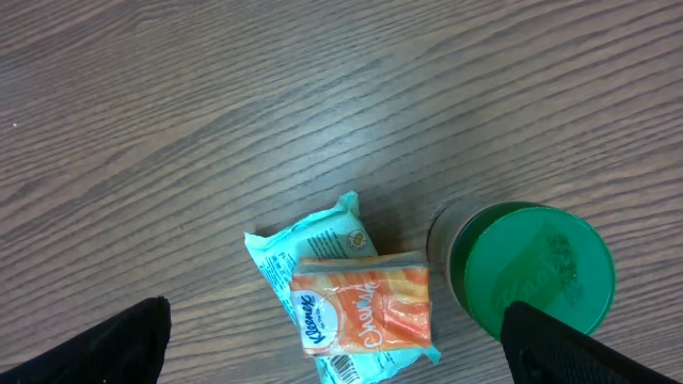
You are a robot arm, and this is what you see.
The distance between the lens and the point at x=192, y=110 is 24 centimetres.
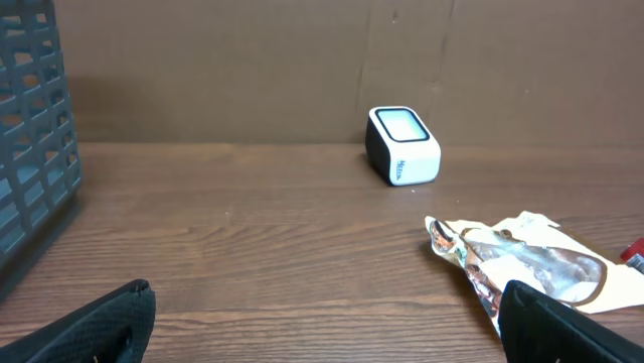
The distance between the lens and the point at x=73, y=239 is 36 centimetres.
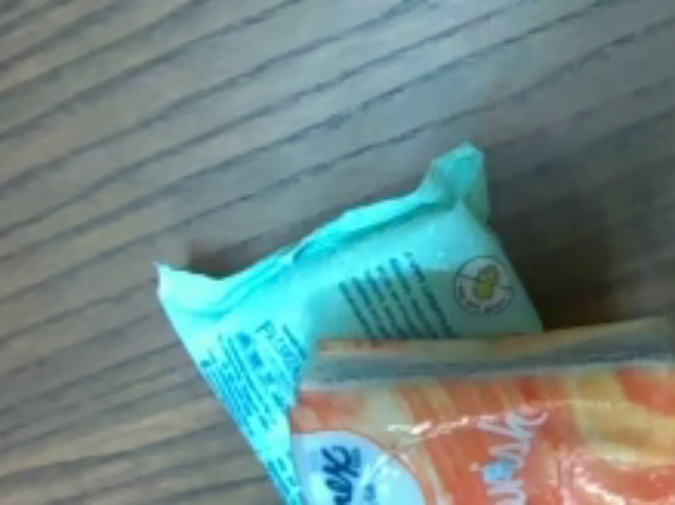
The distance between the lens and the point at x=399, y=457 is 19 centimetres.
